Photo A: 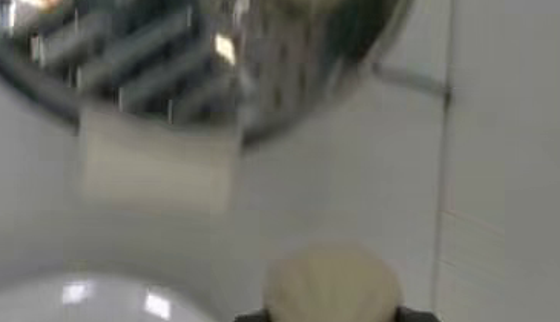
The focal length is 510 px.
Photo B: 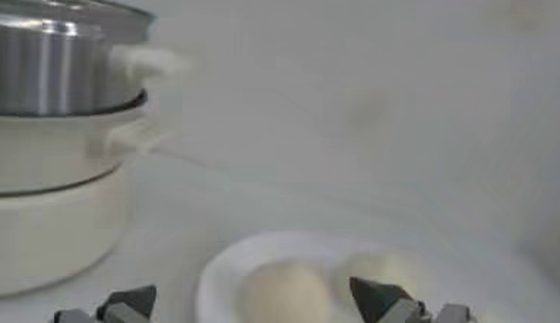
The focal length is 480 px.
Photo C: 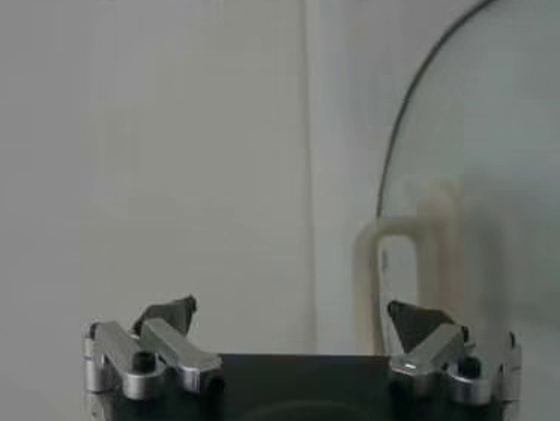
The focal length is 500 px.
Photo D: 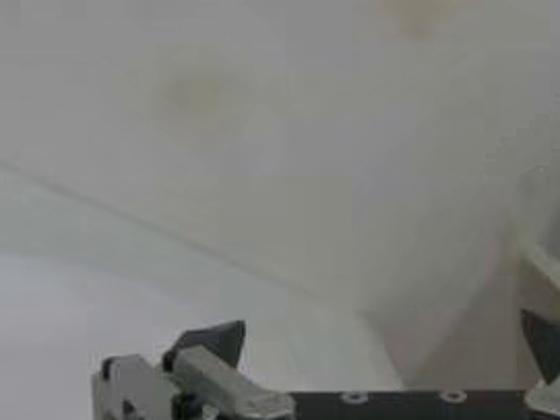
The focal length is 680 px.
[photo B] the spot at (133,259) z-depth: 19 in
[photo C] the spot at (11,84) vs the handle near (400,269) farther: the spot at (11,84)
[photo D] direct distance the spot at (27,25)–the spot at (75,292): 11 in
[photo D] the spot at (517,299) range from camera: 31 in
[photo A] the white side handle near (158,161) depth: 11 in
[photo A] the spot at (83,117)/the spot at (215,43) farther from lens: the spot at (215,43)
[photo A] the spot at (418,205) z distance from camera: 22 in
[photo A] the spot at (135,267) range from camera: 18 in
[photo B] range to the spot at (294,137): 28 in
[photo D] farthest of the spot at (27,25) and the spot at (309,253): the spot at (309,253)
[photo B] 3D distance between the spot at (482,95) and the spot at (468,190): 5 in
